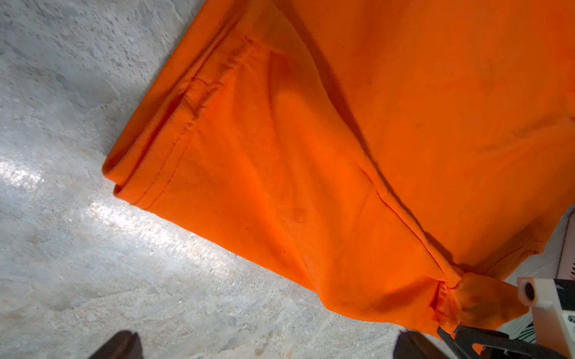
From the viewpoint of this photo, the shirt at (368, 111) is 0.193 m away.
From the viewpoint of this photo, the spot at pixel (73, 123) is 0.121 m away.
The image puts the spot at pixel (348, 106) at a depth of 0.183 m.
The range from the camera to the spot at pixel (571, 197) is 0.403 m.
Of the spot at pixel (385, 111) and the spot at pixel (76, 241), the more distant from the viewpoint is the spot at pixel (385, 111).
Measured point to point, the spot at pixel (162, 284) and the shirt at (368, 111) are 0.176 m apart.
The depth of the spot at pixel (162, 284) is 0.174 m.
In camera coordinates, the spot at pixel (102, 12) has a depth of 0.113 m.
